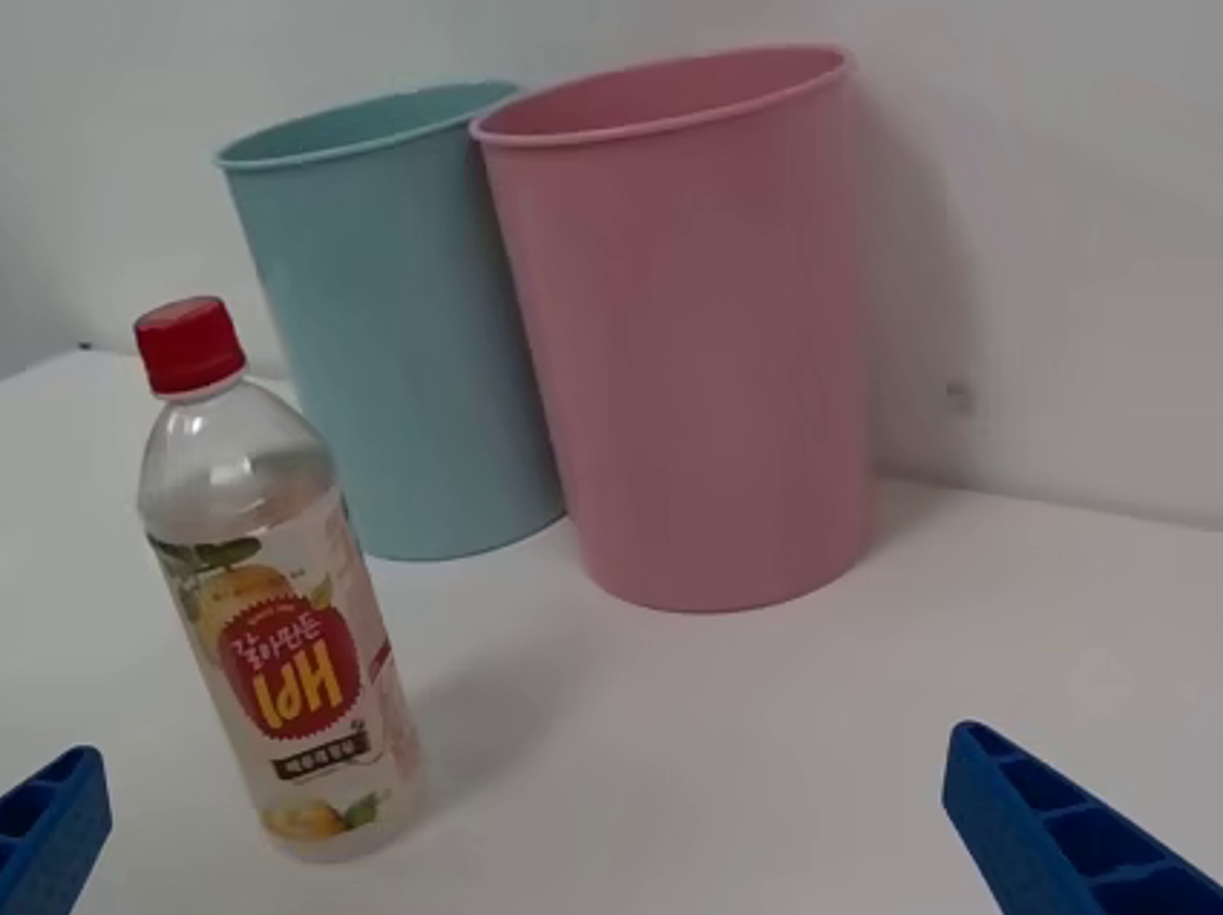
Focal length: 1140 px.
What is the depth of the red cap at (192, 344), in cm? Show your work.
Physical size ≈ 3.0 cm
Edge pixels: (141, 362), (234, 331)
Apparent size = √((234 − 141)² + (362 − 331)²) = 98 px
Distance = focal length × physical size ÷ apparent size = 1140 × 3.0 ÷ 98 = 34.9 cm
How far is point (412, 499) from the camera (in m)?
0.584
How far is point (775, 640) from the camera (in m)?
0.485
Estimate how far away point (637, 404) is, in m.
0.473
